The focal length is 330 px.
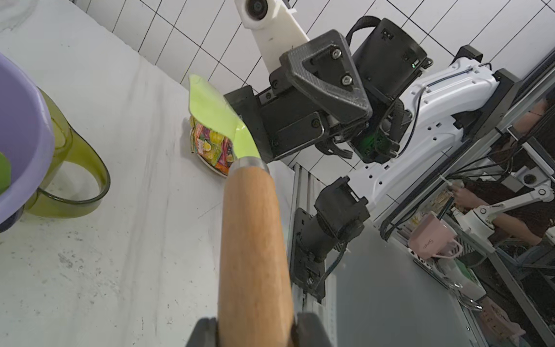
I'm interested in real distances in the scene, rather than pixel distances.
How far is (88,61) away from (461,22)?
30.91 inches

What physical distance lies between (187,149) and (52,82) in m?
0.25

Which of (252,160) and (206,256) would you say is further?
(206,256)

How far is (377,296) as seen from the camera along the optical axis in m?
0.69

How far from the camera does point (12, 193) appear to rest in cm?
16.0

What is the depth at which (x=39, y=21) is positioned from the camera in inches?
22.34

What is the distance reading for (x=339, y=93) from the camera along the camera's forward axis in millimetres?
227

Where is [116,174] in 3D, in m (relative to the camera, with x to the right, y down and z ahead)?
(-0.233, 0.001, 0.451)

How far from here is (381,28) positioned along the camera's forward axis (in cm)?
31.8

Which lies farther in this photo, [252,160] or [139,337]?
[139,337]

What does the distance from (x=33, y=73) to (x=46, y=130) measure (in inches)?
14.86

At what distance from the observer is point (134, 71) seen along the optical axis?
66.9 cm

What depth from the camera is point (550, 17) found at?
0.72m

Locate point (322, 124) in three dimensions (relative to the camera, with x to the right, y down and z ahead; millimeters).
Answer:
(34, -36, 255)

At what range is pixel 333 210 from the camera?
0.58 m

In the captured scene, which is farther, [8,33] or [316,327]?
[8,33]

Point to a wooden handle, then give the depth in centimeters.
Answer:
(255,255), 10.1 centimeters

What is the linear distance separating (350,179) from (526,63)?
1.706 feet
